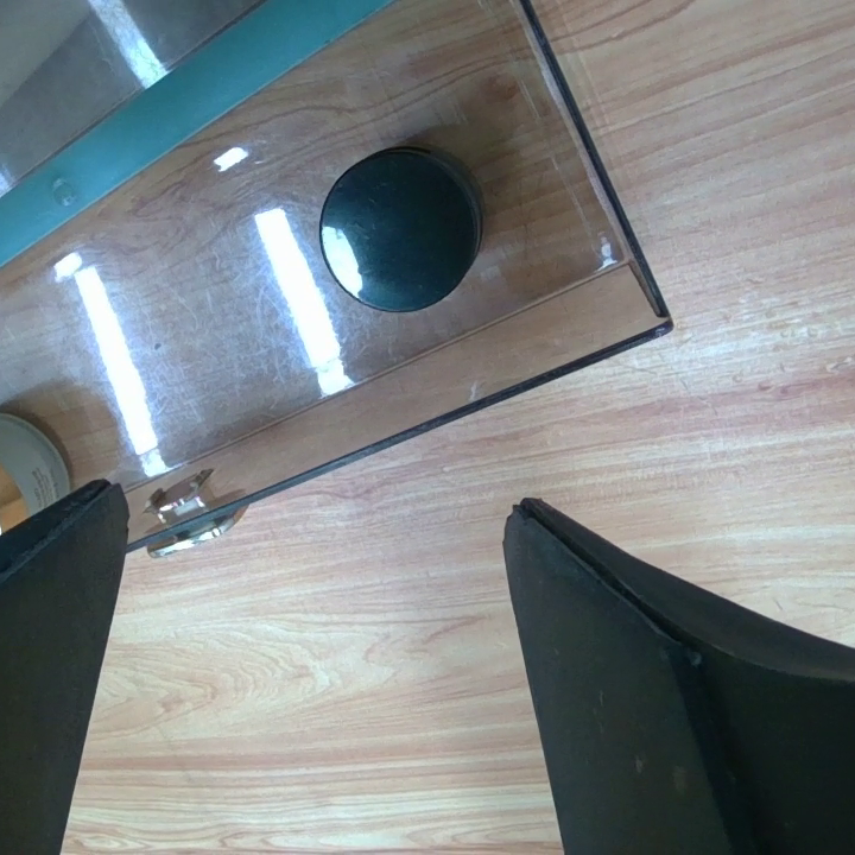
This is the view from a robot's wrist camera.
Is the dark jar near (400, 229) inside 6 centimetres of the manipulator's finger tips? No
